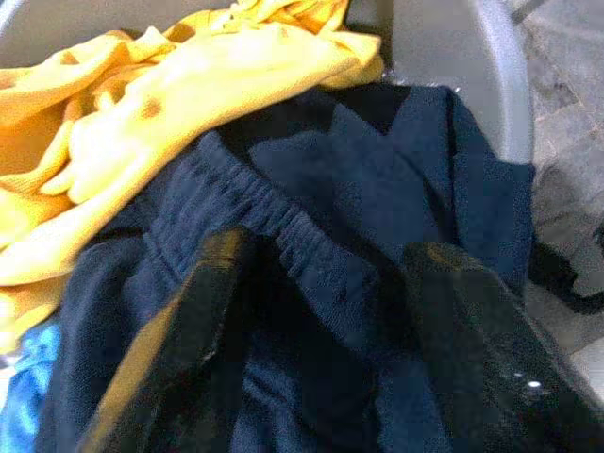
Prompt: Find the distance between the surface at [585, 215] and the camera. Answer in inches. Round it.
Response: 28

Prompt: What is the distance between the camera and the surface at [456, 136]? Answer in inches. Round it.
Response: 7

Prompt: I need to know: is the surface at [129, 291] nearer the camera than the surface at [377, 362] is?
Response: Nope.

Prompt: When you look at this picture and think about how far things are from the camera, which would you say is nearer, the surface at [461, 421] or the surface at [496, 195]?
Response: surface at [461, 421]

